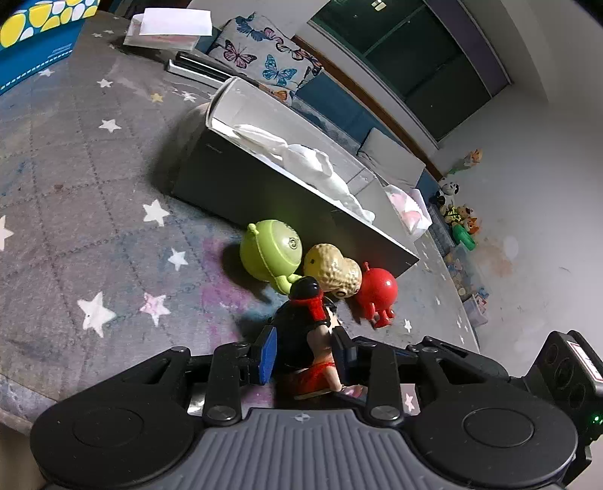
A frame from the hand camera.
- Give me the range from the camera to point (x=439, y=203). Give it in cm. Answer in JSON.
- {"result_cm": 238.4}
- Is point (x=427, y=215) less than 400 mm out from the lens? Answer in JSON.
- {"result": false}
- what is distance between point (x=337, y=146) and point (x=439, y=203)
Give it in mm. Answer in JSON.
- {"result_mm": 2381}
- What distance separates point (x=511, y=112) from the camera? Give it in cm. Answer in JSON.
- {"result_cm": 200.6}
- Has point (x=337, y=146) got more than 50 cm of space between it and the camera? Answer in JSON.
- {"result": false}
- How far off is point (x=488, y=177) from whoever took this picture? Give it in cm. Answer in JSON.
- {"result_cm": 213.5}
